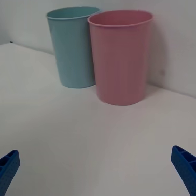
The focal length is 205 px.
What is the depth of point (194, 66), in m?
0.537
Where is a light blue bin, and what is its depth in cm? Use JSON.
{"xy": [73, 46], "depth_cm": 57.9}
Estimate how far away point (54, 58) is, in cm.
88.1
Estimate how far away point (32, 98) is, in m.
0.630
